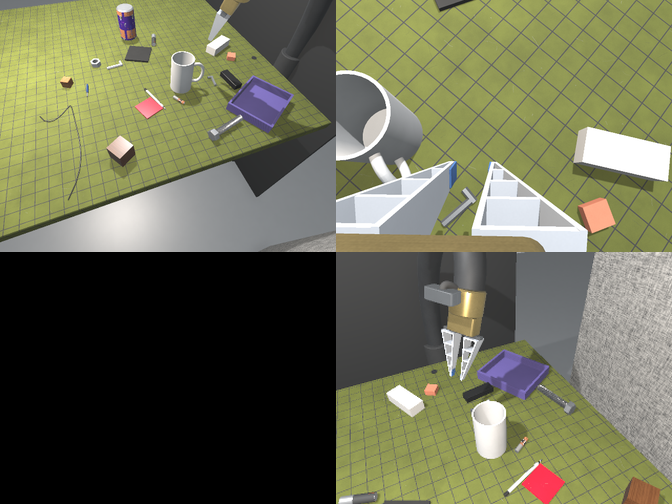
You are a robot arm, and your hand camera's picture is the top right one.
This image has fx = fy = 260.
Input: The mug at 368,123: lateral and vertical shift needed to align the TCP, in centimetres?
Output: left by 14.1, then up by 1.4
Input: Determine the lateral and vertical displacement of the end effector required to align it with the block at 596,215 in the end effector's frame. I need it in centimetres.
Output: right by 12.7, then down by 9.0
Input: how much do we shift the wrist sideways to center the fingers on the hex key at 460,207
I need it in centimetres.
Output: left by 2.9
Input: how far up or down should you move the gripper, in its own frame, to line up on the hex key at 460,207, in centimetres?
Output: down by 8.0
